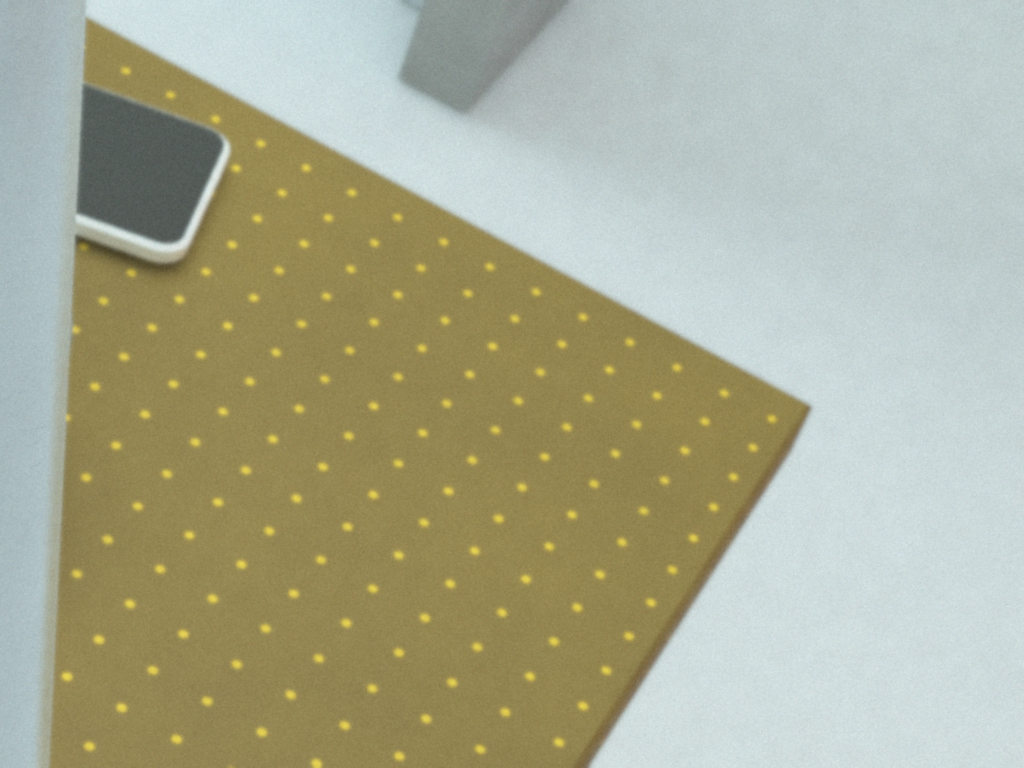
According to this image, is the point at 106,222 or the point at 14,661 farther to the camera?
the point at 106,222

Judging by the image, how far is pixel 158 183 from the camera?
1.164m

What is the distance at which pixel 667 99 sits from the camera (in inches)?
98.87

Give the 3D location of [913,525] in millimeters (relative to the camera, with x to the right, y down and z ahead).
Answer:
(271, 95, 2232)

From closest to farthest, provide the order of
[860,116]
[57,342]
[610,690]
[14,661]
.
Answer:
[57,342] < [14,661] < [610,690] < [860,116]

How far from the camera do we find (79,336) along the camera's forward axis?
1.111m

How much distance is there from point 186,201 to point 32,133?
2.175ft

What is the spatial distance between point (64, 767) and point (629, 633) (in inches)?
8.07

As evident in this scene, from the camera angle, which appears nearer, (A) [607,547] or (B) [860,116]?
(A) [607,547]

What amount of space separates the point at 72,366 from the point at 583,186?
1324 mm

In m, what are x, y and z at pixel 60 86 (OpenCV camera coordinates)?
(-0.068, -0.045, 0.499)

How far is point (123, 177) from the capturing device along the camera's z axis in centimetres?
116.1

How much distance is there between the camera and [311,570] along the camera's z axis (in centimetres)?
106.2

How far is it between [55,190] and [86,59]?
0.718 m

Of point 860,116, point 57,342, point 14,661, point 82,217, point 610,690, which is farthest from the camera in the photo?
point 860,116

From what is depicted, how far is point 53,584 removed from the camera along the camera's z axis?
601mm

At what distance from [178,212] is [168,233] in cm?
1.3

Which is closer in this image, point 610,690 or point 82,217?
point 610,690

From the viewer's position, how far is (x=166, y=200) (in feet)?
3.800

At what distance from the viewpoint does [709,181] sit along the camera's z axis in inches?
96.46

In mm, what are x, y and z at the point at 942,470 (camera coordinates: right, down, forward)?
(297, 60, 2283)

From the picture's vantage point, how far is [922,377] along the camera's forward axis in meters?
2.353
